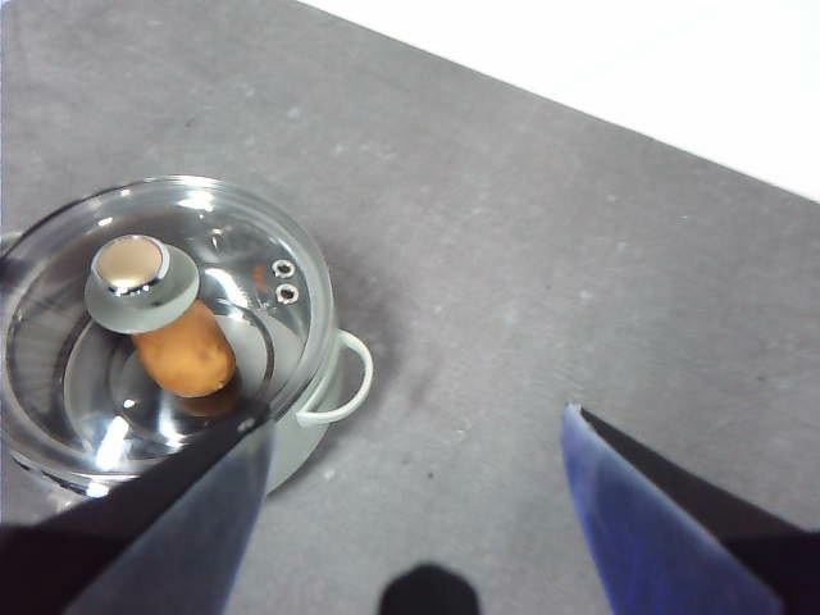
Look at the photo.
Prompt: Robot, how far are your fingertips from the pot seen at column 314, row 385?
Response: Around 10.7 inches to the pot seen at column 314, row 385.

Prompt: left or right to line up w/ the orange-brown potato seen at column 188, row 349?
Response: Pretty sure it's left.

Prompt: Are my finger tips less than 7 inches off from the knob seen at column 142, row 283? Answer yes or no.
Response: no

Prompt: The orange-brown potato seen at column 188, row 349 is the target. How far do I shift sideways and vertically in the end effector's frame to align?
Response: Go 6.6 inches left and 4.3 inches down.

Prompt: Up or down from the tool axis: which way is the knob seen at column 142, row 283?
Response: Go down.

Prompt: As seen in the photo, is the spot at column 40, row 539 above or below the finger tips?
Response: The spot at column 40, row 539 appears below the finger tips in the photo.

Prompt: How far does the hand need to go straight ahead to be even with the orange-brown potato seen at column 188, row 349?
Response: 10.5 inches from the fingertips.

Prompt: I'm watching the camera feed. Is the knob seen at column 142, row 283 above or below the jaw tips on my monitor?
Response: The knob seen at column 142, row 283 appears above the jaw tips in the 2D image.

